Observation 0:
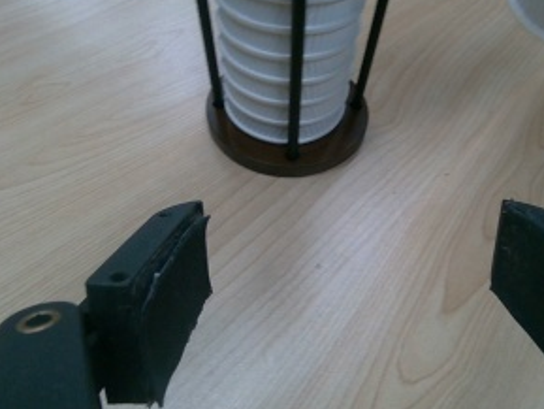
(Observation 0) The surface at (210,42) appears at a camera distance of 9.1 in.
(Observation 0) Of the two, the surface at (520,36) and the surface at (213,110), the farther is the surface at (520,36).
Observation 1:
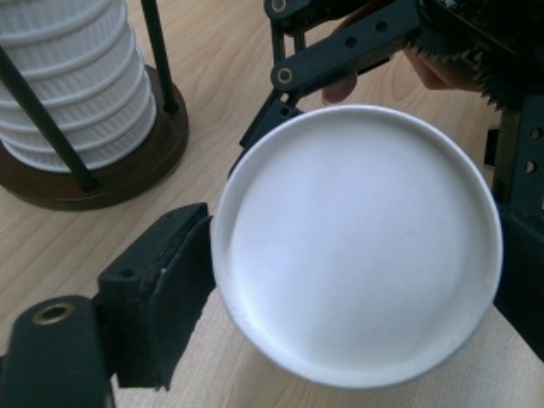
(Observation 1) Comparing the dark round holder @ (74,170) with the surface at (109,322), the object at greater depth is the dark round holder @ (74,170).
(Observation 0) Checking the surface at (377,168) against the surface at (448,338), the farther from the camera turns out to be the surface at (377,168).
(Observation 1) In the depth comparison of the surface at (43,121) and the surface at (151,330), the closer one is the surface at (151,330).
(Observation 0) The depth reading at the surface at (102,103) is 11.2 in.
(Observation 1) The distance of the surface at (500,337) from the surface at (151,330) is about 6.9 in.
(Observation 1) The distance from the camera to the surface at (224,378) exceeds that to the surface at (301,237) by 3.5 in.
